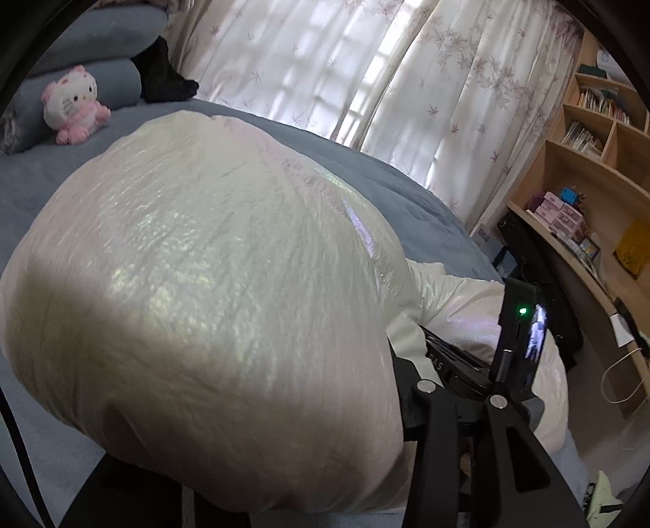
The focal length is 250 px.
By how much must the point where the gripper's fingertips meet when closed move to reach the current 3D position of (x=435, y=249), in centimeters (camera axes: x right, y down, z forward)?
(28.5, -10.3, 47.3)

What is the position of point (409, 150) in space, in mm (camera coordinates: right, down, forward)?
(412, -612, 1074)

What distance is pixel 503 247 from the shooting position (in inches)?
40.45

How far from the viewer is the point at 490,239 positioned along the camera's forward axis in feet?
3.704

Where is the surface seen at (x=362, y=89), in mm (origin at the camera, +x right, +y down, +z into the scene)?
(176, -850, 920)

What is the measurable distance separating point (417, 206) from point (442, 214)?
165 mm

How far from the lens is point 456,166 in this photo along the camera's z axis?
3.481ft

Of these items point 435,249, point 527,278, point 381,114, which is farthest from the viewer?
point 381,114

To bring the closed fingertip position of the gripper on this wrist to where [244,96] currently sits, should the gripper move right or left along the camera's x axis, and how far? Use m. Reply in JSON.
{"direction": "left", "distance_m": 0.373}

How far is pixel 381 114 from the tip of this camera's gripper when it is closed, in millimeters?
1182

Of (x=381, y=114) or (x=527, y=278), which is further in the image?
(x=381, y=114)

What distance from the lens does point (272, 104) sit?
972mm

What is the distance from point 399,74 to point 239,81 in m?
0.727

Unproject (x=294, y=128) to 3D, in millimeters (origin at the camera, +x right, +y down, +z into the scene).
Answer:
(-133, -662, 992)

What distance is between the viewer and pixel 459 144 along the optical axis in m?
1.001

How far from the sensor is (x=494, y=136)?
90.8 cm

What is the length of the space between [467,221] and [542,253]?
44.5 cm

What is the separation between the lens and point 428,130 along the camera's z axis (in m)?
0.993

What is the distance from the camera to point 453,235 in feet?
2.512

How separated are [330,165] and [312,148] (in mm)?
143

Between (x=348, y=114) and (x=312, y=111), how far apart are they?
0.560 feet

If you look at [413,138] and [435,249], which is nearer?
[435,249]

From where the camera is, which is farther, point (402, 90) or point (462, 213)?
point (462, 213)

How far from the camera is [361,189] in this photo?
68.5 cm

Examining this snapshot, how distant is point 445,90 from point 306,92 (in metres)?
0.656

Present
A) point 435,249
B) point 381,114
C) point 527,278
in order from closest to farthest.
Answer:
point 435,249 → point 527,278 → point 381,114
